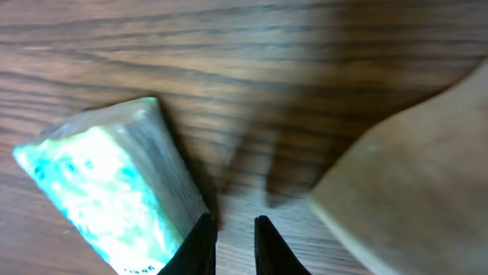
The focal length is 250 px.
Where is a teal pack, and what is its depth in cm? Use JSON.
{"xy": [107, 190], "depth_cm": 8.8}
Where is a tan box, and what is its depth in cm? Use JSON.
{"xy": [412, 183], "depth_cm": 8.0}
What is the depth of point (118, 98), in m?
0.096
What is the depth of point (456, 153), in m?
0.072
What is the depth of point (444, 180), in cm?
7.7
